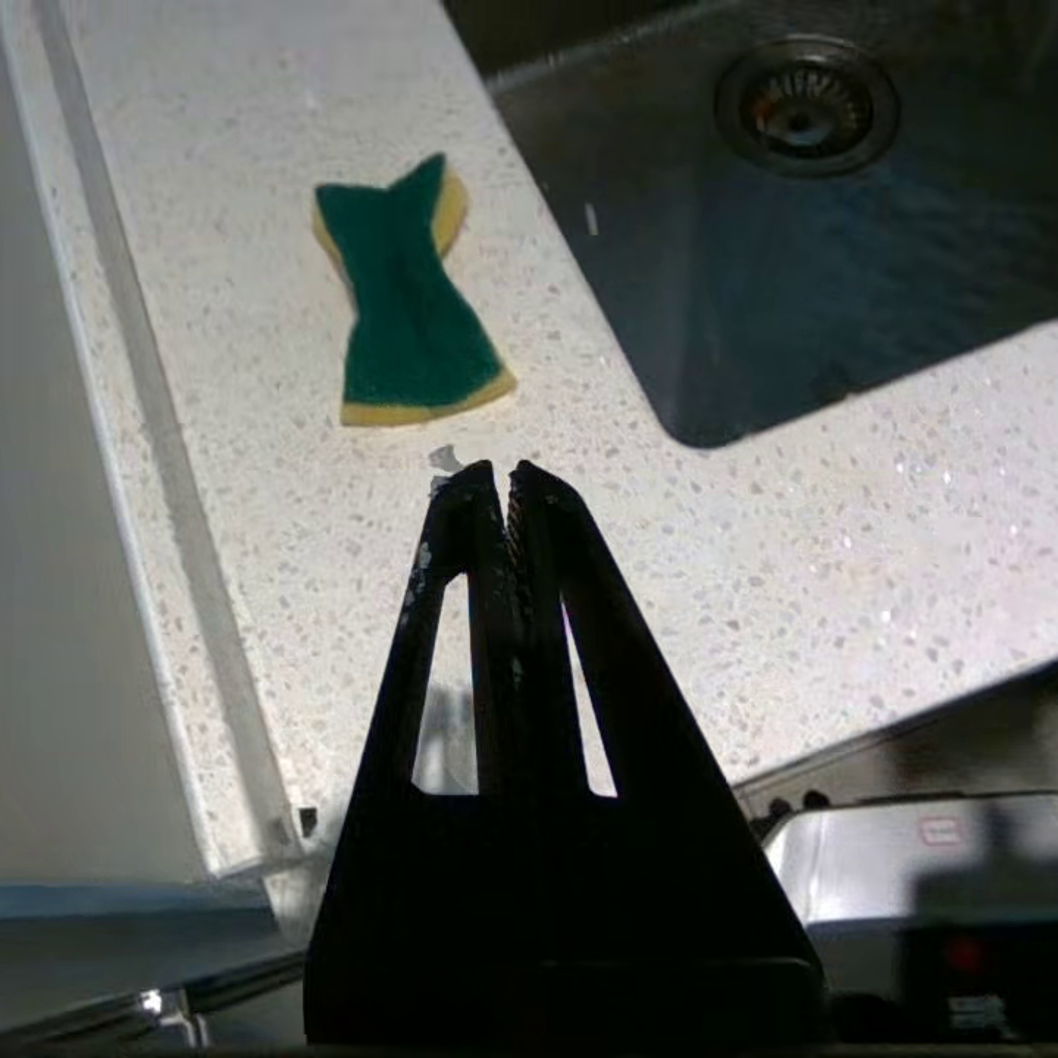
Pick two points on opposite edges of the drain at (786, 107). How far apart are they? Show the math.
Physical size ~ 11.6 cm
Opposite edges: (714, 107), (898, 107)
Size in the image = 898 - 714 = 184 px
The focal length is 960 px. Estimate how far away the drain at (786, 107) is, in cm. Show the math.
Distance from the camera = focal length * physical size / size in the image = 960 * 11.6 / 184 = 60.5 cm
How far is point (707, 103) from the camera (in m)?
0.62
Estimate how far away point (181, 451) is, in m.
0.35
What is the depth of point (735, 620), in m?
0.30
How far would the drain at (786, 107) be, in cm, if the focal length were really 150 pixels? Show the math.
Distance from the camera = focal length * physical size / size in the image = 150 * 11.6 / 184 = 9.5 cm
